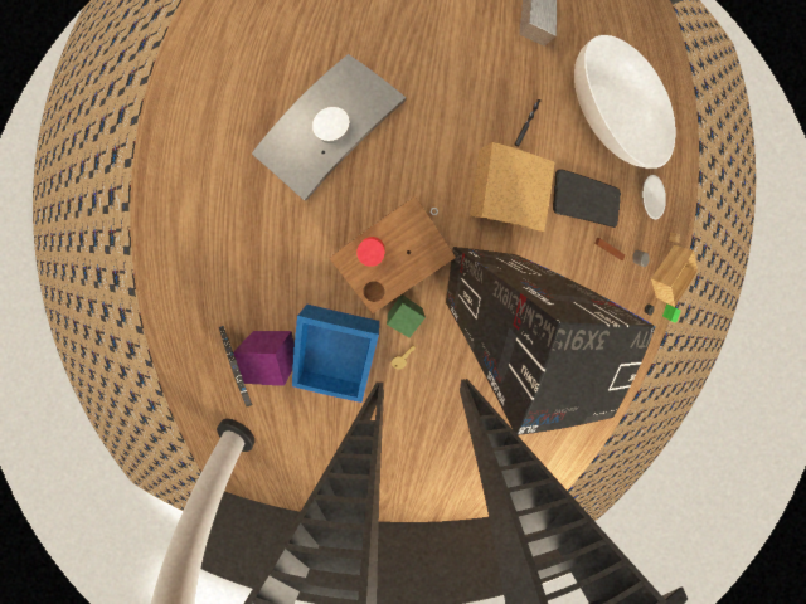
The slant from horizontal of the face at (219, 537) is 90 deg.
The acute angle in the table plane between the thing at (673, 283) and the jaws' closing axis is 44 deg.
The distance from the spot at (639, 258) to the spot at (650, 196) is 5 inches.
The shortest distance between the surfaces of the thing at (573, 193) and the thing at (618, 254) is 1 inch.
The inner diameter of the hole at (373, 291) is 1 inch.
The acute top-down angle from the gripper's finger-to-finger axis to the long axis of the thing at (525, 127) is 62 deg.
